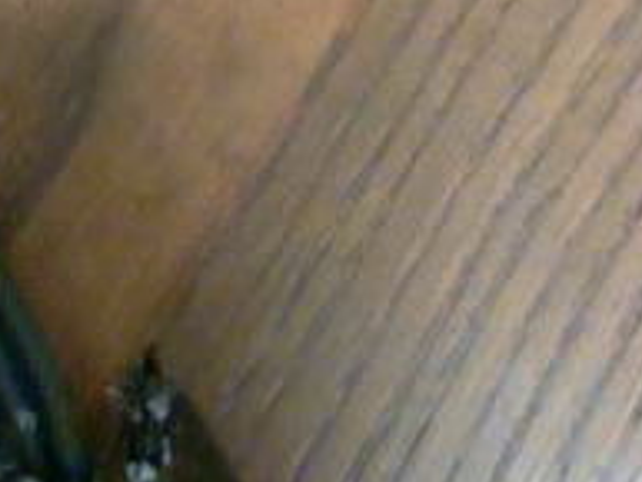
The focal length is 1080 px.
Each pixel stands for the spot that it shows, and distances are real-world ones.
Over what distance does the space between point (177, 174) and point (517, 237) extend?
33 mm

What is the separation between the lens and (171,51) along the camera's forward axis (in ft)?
0.349

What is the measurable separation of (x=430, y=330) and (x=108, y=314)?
0.100 feet

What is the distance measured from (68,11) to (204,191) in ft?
0.074

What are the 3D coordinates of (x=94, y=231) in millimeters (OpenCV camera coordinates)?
(-22, -1, 103)

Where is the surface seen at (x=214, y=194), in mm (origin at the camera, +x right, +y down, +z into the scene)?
(-11, -5, 106)

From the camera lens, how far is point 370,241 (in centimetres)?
10.9

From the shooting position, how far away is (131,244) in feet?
0.341

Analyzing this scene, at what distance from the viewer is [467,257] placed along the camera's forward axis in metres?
0.111

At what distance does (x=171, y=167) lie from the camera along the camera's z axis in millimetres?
105

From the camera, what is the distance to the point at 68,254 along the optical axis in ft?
0.336

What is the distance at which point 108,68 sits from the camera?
4.13 inches

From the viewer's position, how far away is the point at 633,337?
0.112m

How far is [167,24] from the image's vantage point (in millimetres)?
107

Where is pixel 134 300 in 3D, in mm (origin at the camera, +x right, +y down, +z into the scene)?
(-18, 6, 104)
